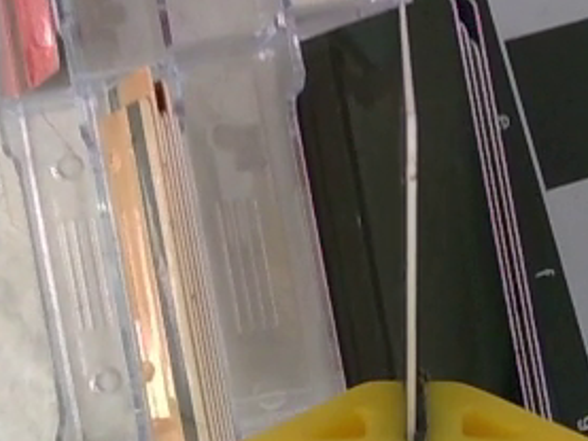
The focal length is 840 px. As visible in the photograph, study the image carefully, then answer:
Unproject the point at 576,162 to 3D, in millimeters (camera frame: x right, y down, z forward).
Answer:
(71, -15, 204)

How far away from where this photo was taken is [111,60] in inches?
7.75

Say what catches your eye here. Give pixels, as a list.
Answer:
- thin card (410, 223)

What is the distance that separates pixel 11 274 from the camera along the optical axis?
0.249 metres

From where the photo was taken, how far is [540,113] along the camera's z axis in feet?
0.667

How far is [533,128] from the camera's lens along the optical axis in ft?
0.668

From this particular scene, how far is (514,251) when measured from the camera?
205mm

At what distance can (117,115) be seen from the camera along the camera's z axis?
187mm

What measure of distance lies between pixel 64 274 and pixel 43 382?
1.22 inches

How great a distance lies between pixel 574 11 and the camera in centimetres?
20.1

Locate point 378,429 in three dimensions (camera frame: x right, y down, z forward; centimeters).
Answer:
(0.8, 2.0, 8.2)

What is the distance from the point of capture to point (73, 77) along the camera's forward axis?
18.9 centimetres

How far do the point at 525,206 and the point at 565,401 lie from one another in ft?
0.165
